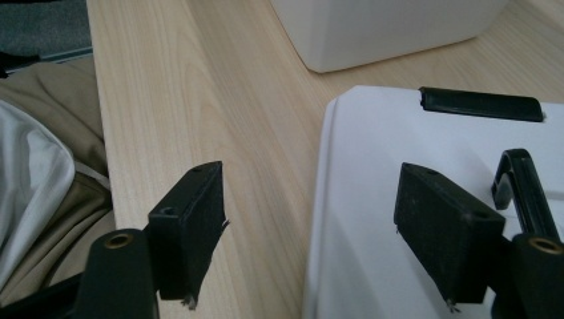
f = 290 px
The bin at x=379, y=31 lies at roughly 19.0 centimetres from the camera.
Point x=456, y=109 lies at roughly 16.5 centimetres from the camera.
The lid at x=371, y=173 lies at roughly 14.9 centimetres from the camera.
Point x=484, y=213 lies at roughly 6.6 centimetres from the camera.
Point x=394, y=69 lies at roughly 22.2 centimetres from the camera.
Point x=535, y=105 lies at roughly 16.6 centimetres from the camera.
